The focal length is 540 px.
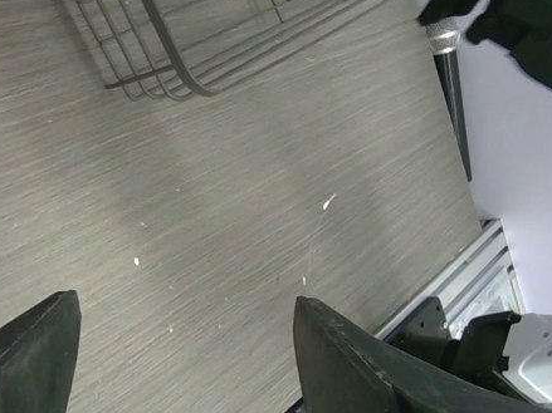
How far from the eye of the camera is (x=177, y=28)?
1.501 feet

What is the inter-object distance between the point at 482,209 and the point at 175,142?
55.3 centimetres

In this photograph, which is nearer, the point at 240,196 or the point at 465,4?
the point at 465,4

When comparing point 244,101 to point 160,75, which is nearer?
point 160,75

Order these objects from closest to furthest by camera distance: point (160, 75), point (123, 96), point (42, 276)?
point (42, 276) < point (123, 96) < point (160, 75)

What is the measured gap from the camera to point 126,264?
1.304 ft

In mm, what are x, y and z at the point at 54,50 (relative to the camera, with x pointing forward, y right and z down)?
(376, -159, -112)

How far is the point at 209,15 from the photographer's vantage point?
1.590ft

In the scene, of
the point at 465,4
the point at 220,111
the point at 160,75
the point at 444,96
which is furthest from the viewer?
the point at 444,96

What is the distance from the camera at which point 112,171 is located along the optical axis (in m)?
0.398

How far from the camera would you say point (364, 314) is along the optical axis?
59.2 centimetres

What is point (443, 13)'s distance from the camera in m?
0.286

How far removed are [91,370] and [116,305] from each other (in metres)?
0.050

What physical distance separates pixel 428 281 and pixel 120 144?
0.432 m

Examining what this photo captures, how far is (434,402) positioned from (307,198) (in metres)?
0.475

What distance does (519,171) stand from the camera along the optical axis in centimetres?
79.0

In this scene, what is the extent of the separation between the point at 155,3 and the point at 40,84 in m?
0.119

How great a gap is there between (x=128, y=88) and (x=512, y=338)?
39.6 cm

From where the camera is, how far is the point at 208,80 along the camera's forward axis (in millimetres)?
476

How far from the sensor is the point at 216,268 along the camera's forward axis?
45.9 centimetres

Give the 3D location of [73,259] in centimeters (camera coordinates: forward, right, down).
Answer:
(36.7, -14.4, 3.7)

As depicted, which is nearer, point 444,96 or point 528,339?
point 528,339

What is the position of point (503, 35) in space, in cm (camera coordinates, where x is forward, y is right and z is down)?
(26.5, 10.0, -7.6)
